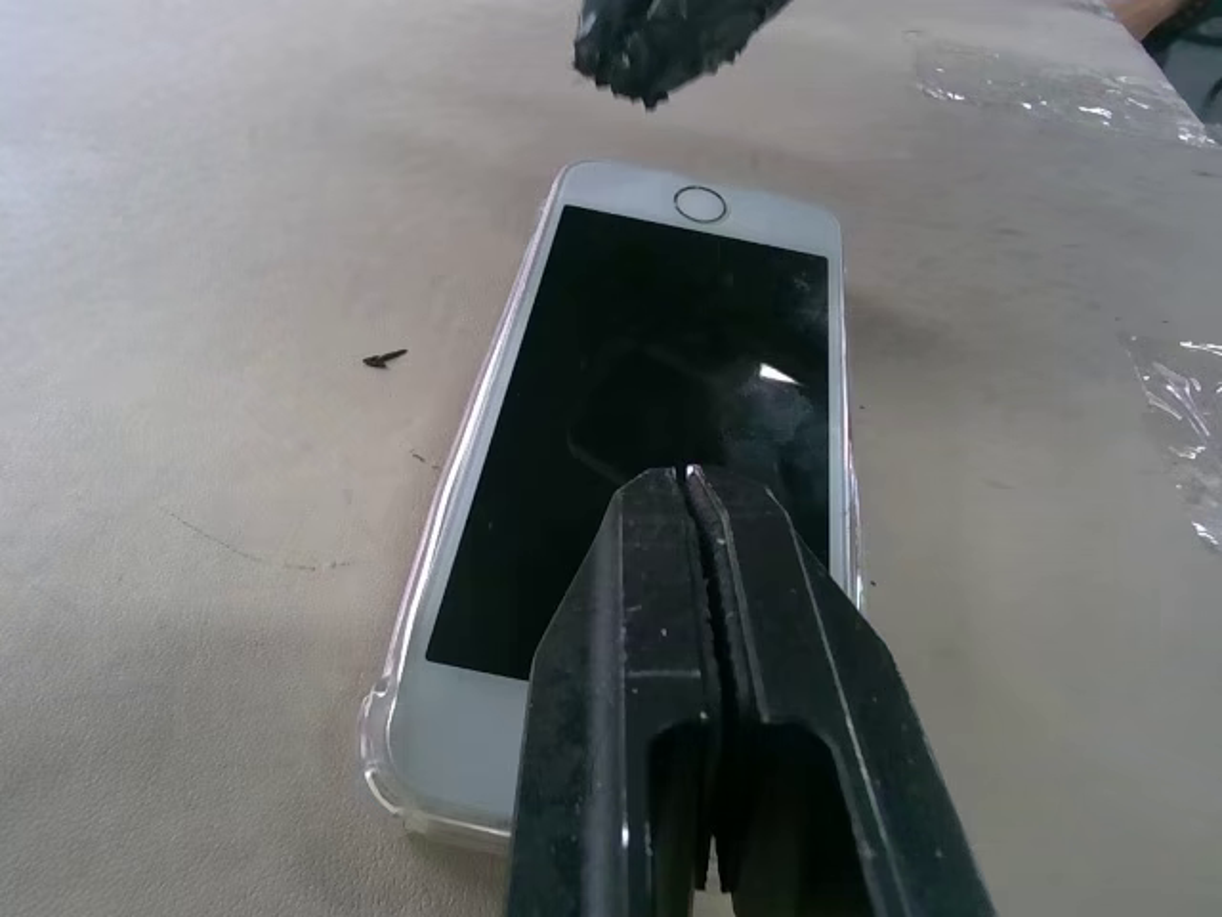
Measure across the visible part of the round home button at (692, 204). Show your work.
Actual size ≈ 1.1 cm
Edges: (674, 204), (724, 204)
Size in the image = 724 - 674 = 50 px
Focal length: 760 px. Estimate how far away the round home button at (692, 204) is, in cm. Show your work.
Depth = focal length × actual size / size in the image = 760 × 1.1 / 50 = 16.7 cm
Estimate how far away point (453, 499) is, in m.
0.105
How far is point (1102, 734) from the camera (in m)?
0.102
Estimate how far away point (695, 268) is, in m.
0.148
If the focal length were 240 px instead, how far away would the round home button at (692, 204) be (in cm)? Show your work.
Depth = focal length × actual size / size in the image = 240 × 1.1 / 50 = 5.3 cm
